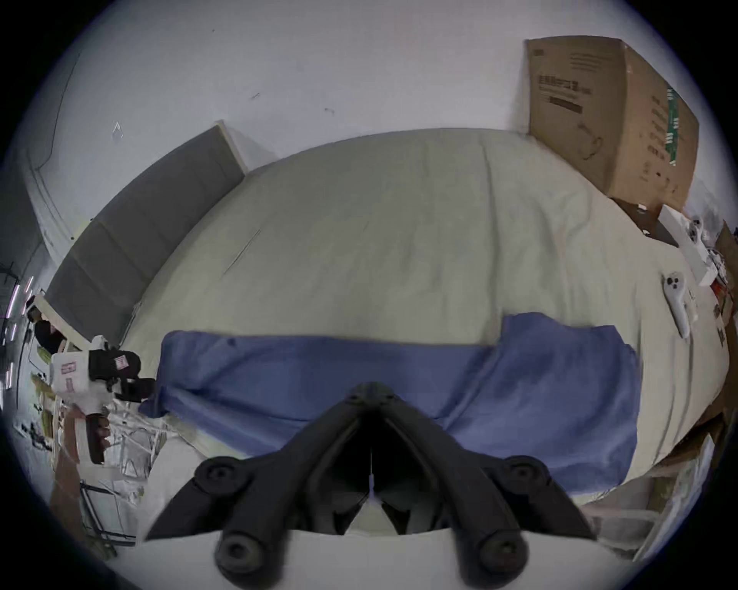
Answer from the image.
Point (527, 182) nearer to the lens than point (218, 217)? Yes.
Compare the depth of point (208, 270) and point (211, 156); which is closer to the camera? It's point (208, 270).
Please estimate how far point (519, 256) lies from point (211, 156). About 50.1in.
